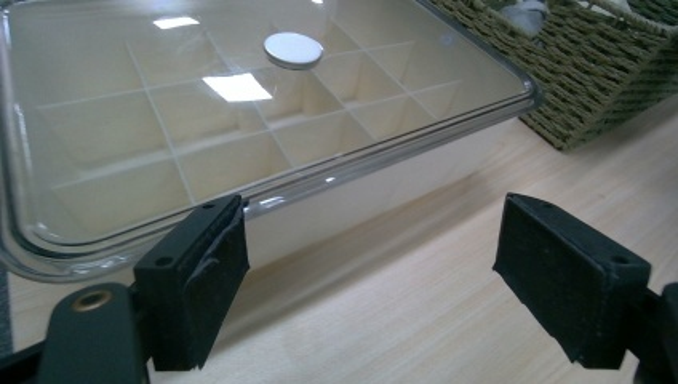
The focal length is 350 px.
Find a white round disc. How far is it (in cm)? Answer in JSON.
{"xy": [291, 48], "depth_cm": 21.0}
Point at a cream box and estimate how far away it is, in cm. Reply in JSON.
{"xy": [384, 192], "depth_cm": 21.5}
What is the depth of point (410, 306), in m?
0.209
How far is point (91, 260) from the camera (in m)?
0.118
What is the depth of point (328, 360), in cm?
18.3
